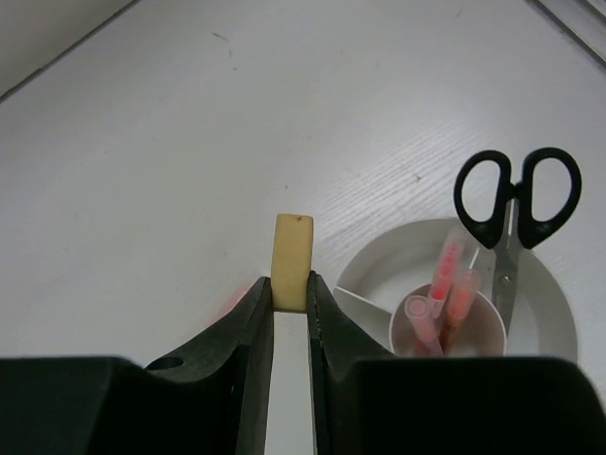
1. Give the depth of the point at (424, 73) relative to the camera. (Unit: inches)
about 15.3 inches
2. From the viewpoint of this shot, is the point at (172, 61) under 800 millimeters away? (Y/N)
Y
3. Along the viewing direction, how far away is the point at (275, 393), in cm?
about 35.3 centimeters
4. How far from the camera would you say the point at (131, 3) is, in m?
about 0.520 meters
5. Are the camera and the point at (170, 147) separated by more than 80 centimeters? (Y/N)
N
